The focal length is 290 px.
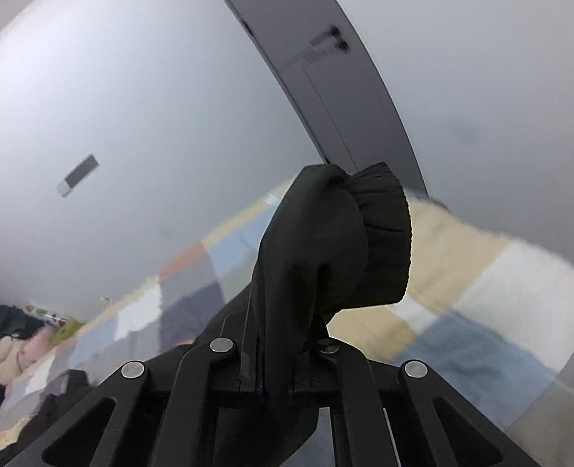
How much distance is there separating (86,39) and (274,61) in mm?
1235

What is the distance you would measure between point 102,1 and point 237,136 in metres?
1.365

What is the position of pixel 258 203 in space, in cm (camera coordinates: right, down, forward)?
(-8.4, -8.9, 83.0)

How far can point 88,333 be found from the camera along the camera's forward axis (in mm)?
759

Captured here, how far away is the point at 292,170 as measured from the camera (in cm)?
185.7

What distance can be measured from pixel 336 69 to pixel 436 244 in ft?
3.256

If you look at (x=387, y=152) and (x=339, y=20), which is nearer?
(x=339, y=20)

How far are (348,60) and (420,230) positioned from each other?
86.2cm

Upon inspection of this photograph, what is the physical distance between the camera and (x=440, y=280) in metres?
0.321

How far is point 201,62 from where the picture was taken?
57.02 inches

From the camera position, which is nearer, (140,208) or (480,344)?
(480,344)

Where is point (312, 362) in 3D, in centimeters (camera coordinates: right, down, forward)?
(0.8, 4.0, 8.3)

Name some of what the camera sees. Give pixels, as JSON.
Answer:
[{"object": "sleeve", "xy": [319, 257]}]

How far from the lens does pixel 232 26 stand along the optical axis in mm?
1424

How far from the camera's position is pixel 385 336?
304 mm

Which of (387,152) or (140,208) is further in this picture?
(140,208)

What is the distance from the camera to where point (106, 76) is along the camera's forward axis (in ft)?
4.176

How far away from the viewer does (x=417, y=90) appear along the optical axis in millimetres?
769
